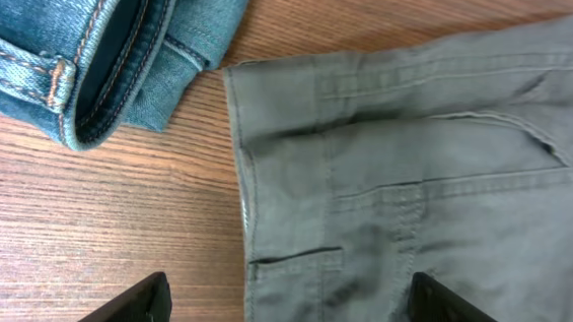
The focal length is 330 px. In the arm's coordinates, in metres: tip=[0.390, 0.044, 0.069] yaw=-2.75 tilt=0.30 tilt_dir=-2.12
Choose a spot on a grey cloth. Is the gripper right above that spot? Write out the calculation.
Grey cloth: at (426, 152)
Where the gripper would land: (256, 203)
Error right in the image ~ 0.095 m
Error up in the image ~ 0.020 m
Image right, in the arm's axes = (cos(yaw), sin(yaw)) = (cos(-2.75), sin(-2.75)) = (-0.924, -0.382)
Image up, in the arm's axes = (-sin(yaw), cos(yaw)) = (0.382, -0.924)
Move = error right * image right + error up * image up = 0.095 * (-0.924, -0.382) + 0.020 * (0.382, -0.924) = (-0.080, -0.055) m
Target = tip + move = (0.390, 0.044) + (-0.080, -0.055) = (0.310, -0.011) m
Length of the move = sqrt((-0.080)**2 + (-0.055)**2) = 0.097 m
Lined up (within 0.02 m)? 0.097 >= 0.02, so no
